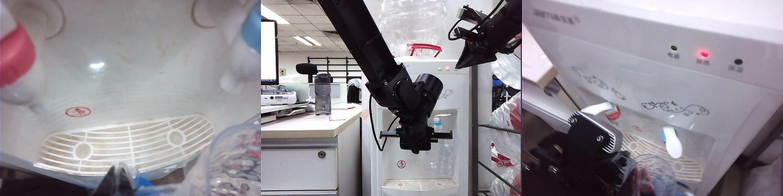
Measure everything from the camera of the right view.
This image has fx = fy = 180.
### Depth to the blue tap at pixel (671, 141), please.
24.6 cm.

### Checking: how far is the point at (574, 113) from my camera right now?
23.1 cm.

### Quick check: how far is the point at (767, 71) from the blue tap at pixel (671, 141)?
15.2 cm.

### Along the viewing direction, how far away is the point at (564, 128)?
67.6 cm.

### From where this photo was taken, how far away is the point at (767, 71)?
12.6 cm.

